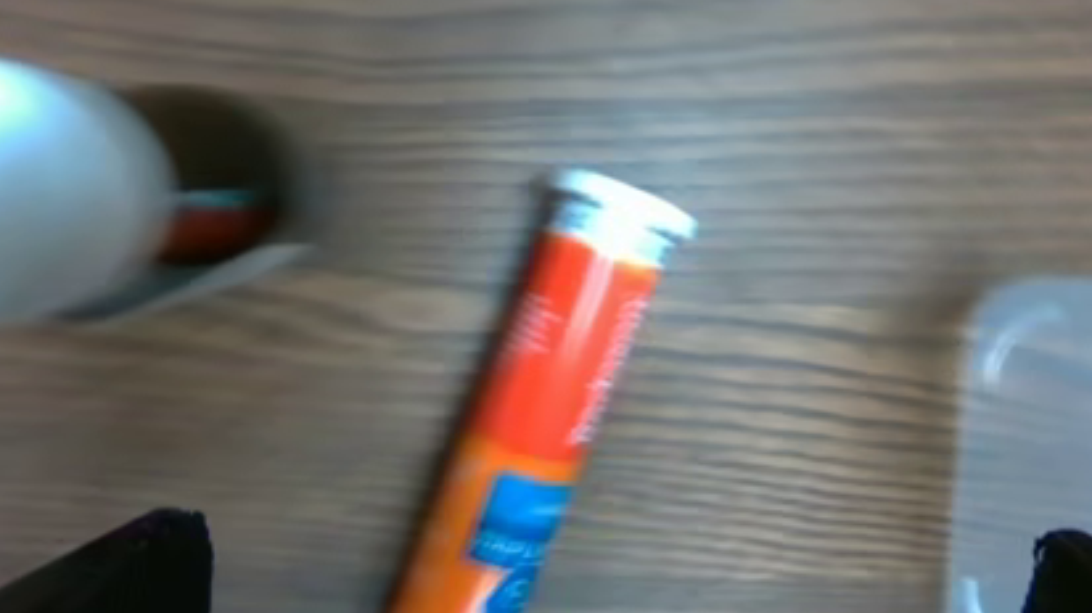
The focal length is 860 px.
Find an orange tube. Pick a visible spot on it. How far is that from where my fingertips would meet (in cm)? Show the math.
Where the fingertips would meet: pixel (608, 560), depth ≈ 9.5 cm
Orange tube: pixel (617, 228), depth ≈ 18.6 cm
Forward = object depth - fingertip depth = 18.6 - 9.5 = 9.1 cm
Right of the fingertips ≈ 0.1 cm
Down from the fingertips ≈ -4.0 cm
Total distance = sqrt(forward^2 + right^2 + down^2) = sqrt(9.1^2 + 0.1^2 + (-4.0)^2) = 9.9 cm
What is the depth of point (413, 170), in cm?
20.8
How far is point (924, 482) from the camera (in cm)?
23.4
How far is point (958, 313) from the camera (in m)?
0.235
